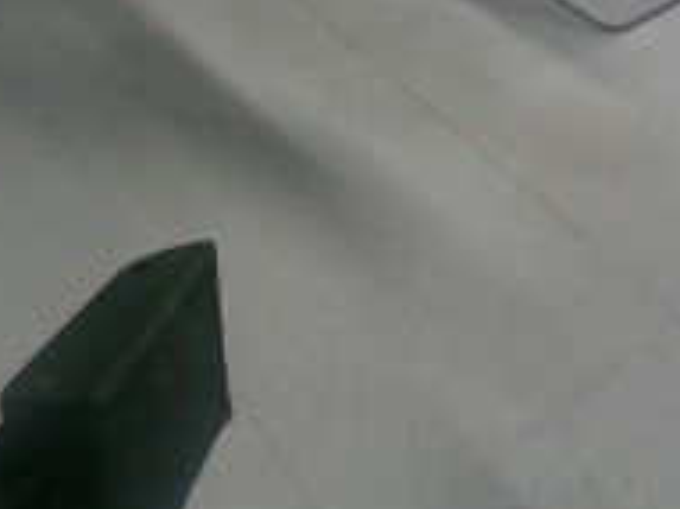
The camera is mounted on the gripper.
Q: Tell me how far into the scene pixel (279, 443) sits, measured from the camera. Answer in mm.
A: 169 mm
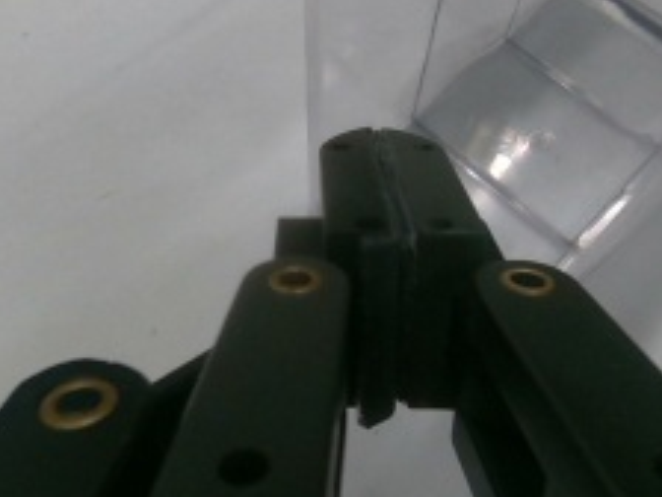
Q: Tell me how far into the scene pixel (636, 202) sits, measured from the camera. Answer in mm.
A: 166 mm
